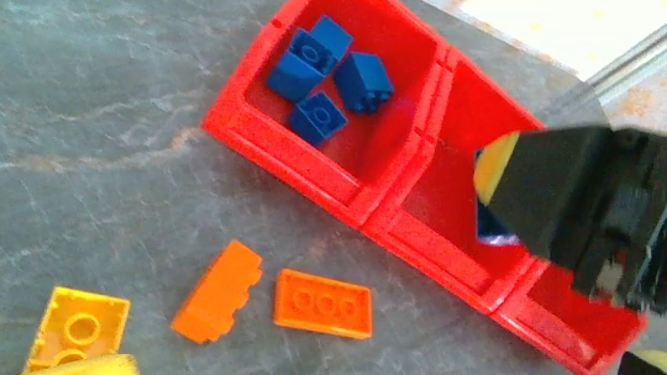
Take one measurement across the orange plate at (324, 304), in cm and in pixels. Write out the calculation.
Real size ≈ 3.5 cm
Opposite edges: (319, 331), (328, 278)
Size in pixels = √((328 - 319)² + (331 - 278)²) = 54 px
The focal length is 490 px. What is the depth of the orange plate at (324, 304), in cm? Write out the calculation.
Depth = focal length × real size / size in pixels = 490 × 3.5 / 54 = 31.8 cm
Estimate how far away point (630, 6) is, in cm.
69.9
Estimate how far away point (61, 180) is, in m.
0.26
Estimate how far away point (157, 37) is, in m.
0.34
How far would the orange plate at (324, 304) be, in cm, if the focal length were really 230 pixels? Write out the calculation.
Depth = focal length × real size / size in pixels = 230 × 3.5 / 54 = 14.9 cm
